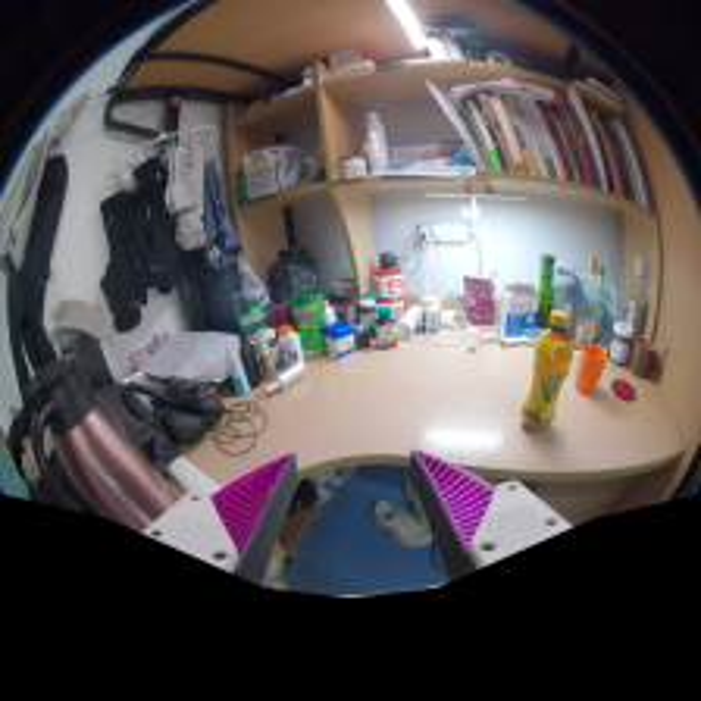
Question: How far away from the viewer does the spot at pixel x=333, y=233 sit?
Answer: 1033mm.

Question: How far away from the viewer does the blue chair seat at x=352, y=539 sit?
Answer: 927mm.

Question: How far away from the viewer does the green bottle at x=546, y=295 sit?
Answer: 672mm.

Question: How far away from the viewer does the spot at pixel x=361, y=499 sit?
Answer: 1120mm.

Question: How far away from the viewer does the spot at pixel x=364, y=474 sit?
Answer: 1259mm.

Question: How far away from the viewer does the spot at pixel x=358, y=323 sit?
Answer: 832mm.

